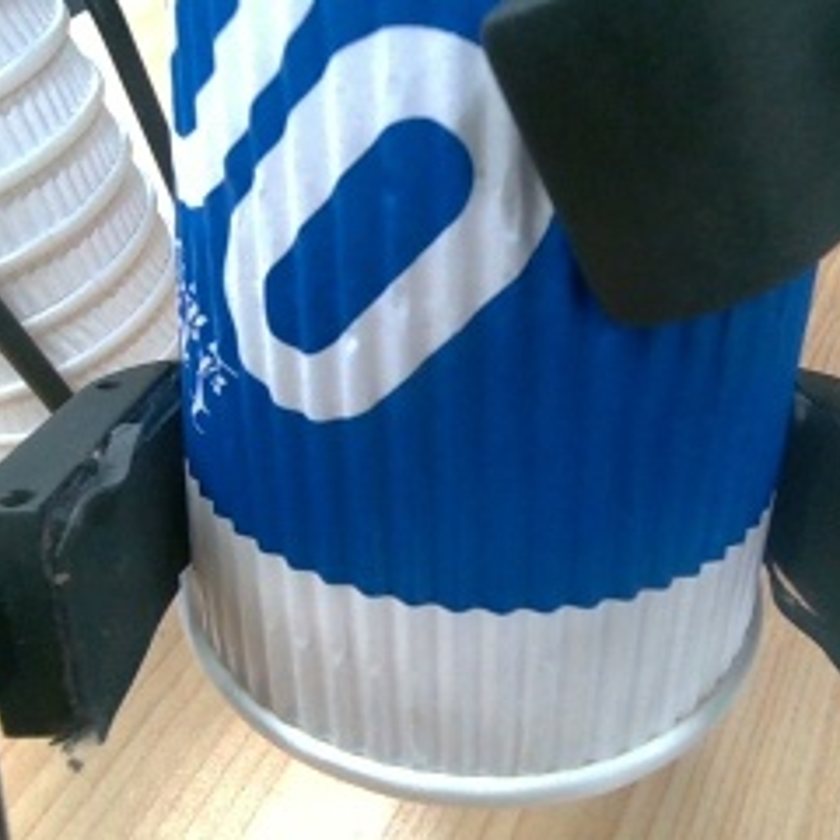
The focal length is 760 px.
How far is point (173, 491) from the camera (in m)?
0.082
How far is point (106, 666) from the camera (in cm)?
7.0
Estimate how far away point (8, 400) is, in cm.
17.4
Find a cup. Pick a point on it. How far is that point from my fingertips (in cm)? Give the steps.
Where the fingertips would meet: at (490, 434), depth ≈ 11.2 cm
Cup: at (481, 463), depth ≈ 5.7 cm
Forward = object depth - fingertip depth = 5.7 - 11.2 = -5.5 cm
Right of the fingertips ≈ -0.6 cm
Down from the fingertips ≈ 0.1 cm
Total distance = sqrt(forward^2 + right^2 + down^2) = sqrt((-5.5)^2 + (-0.6)^2 + 0.1^2) = 5.5 cm
